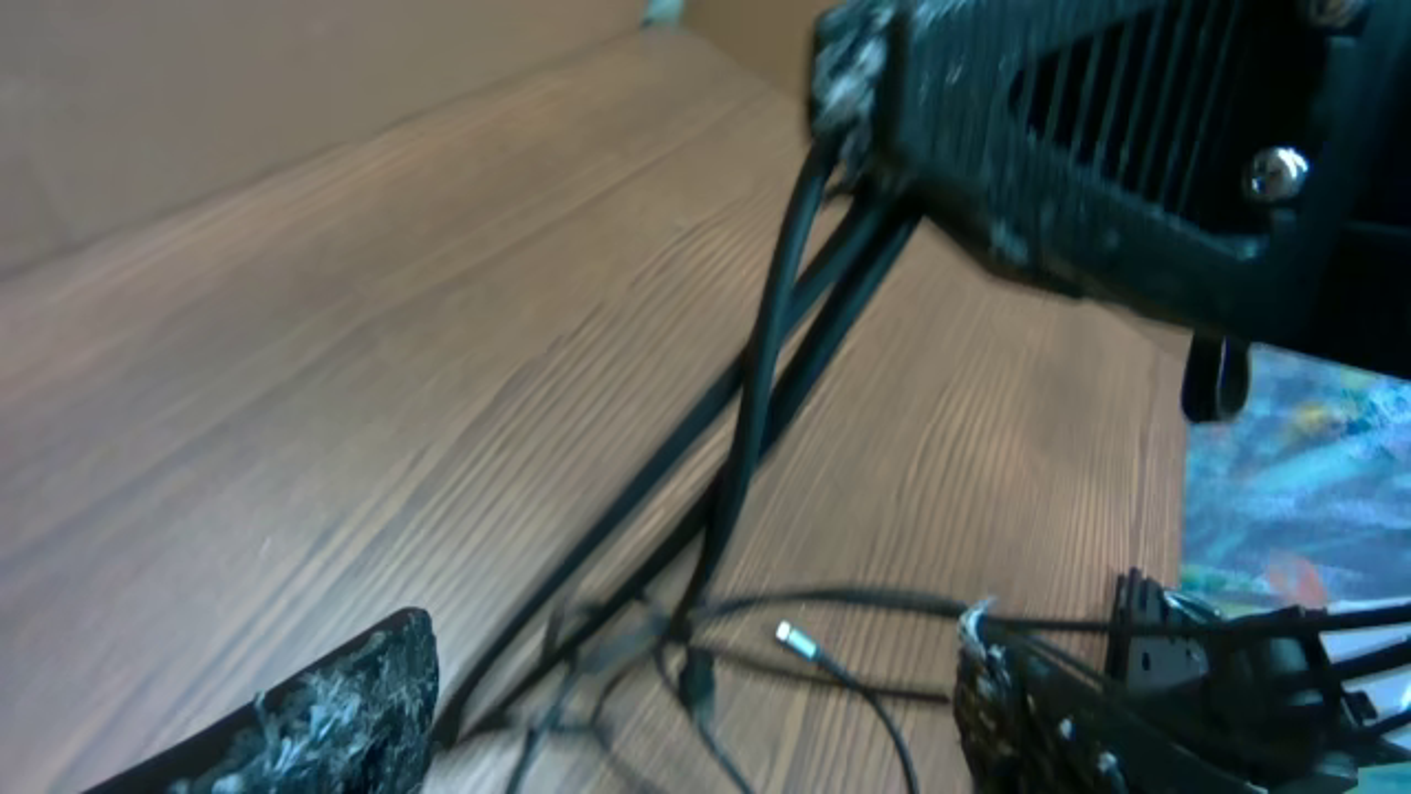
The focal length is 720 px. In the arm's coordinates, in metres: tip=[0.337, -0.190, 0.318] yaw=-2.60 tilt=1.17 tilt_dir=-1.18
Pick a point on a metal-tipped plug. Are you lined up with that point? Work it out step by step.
Metal-tipped plug: at (796, 640)
Spot straight below the gripper: below the image
Offset right in the image ≈ 0.178 m
Offset up in the image ≈ 0.143 m
Image right, in the arm's axes = (cos(yaw), sin(yaw)) = (cos(-2.60), sin(-2.60)) = (-0.857, -0.516)
Image up, in the arm's axes = (-sin(yaw), cos(yaw)) = (0.516, -0.857)
Move = offset right · image right + offset up · image up = 0.178 · (-0.857, -0.516) + 0.143 · (0.516, -0.857) = (-0.079, -0.214) m
Goal = tip + move = (0.337, -0.190) + (-0.079, -0.214) = (0.258, -0.404) m
Length of the move = √((-0.079)² + (-0.214)²) = 0.228 m
Lined up (within 0.02 m)? 0.228 ≥ 0.02, so no
